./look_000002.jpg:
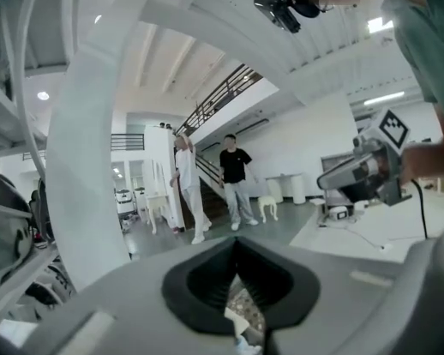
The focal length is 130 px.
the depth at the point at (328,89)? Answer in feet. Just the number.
6.4
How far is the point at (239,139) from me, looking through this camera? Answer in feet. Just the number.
13.4
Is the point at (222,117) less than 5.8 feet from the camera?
no
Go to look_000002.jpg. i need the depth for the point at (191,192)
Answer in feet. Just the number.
6.2
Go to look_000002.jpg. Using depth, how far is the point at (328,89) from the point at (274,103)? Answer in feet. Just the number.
4.1
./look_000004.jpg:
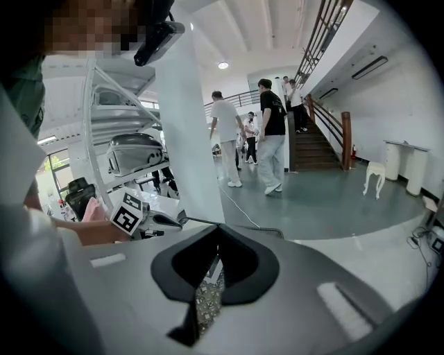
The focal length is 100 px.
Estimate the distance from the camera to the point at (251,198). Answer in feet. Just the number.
4.7
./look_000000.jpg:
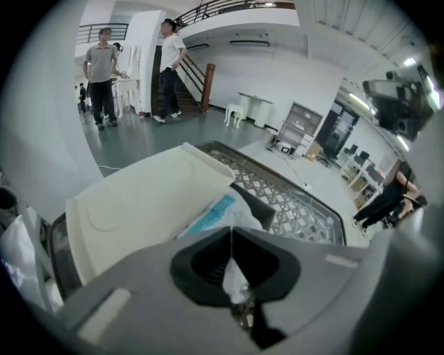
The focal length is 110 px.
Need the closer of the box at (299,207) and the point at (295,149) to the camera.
box at (299,207)
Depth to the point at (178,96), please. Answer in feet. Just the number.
6.9
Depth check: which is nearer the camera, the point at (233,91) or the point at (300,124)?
point at (300,124)
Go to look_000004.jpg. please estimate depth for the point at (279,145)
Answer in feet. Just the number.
4.2
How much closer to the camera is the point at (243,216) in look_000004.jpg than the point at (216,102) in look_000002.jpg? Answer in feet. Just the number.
8.0
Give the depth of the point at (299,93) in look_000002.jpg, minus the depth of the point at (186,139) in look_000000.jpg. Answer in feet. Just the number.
2.8
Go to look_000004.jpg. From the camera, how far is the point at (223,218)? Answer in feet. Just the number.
3.3
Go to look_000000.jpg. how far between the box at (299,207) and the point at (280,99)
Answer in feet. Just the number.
10.4
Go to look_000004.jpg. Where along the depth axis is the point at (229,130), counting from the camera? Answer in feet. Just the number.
5.3
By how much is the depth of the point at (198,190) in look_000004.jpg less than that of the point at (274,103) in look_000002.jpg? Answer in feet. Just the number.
6.1
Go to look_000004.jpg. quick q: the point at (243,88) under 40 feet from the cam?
yes
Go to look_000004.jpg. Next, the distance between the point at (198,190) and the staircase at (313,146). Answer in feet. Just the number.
8.7
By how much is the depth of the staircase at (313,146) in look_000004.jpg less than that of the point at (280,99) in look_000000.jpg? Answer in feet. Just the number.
1.0
